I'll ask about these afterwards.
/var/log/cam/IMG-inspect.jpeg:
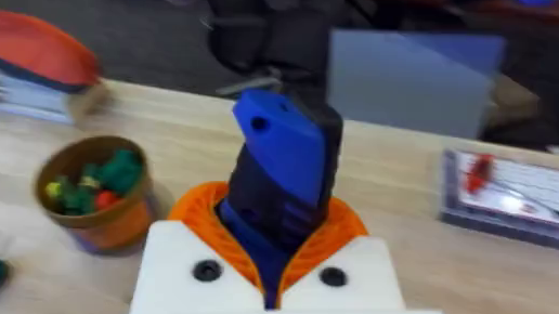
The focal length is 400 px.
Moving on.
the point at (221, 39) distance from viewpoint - 160.6 cm
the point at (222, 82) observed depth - 217.4 cm
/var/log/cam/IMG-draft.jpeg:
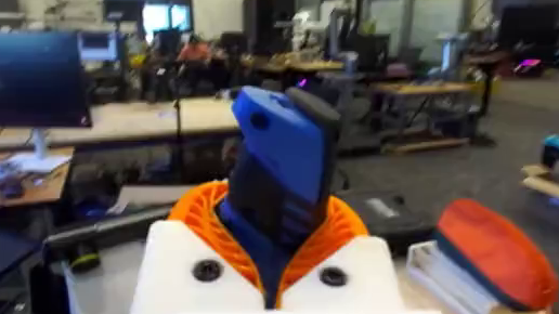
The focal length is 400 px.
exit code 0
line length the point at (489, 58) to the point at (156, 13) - 430.4 cm
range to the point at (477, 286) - 63.7 cm
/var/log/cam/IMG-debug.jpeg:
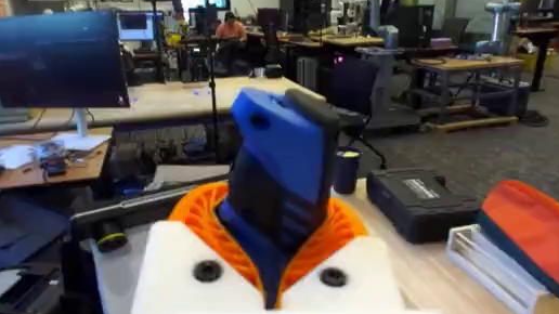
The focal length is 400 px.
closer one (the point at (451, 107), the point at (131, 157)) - the point at (131, 157)
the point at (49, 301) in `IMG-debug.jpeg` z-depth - 33.6 cm
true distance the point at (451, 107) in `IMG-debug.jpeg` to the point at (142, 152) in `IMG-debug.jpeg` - 338.7 cm
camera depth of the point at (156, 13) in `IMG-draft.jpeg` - 470.8 cm
